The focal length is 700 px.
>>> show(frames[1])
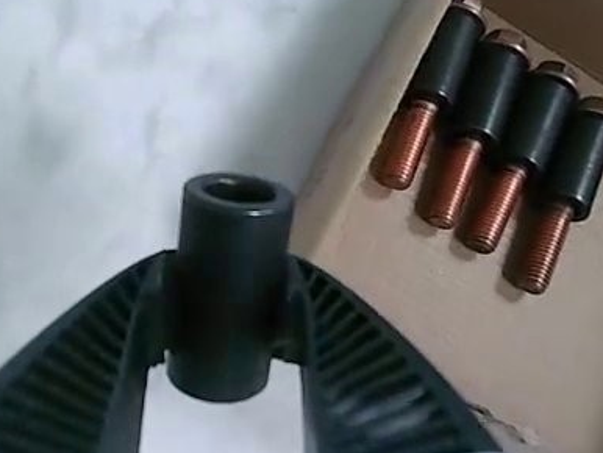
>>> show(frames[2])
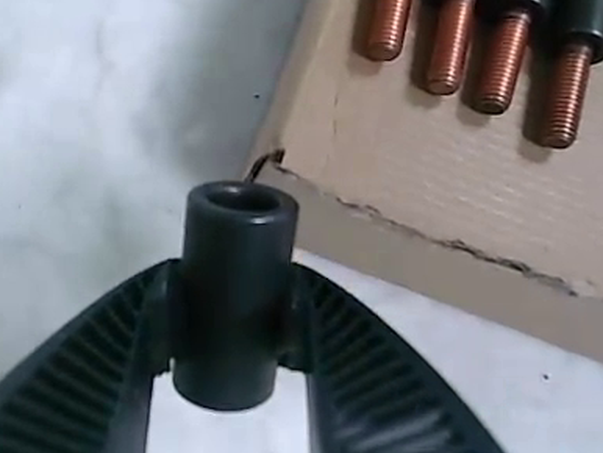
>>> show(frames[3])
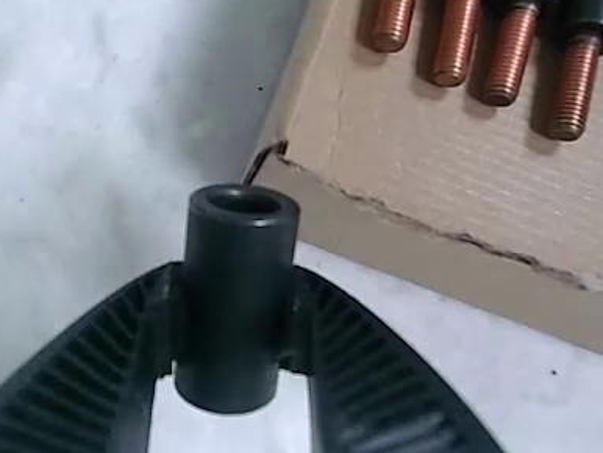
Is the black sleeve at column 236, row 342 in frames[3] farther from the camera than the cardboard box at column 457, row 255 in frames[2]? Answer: No.
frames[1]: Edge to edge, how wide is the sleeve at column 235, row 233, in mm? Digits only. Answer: 22
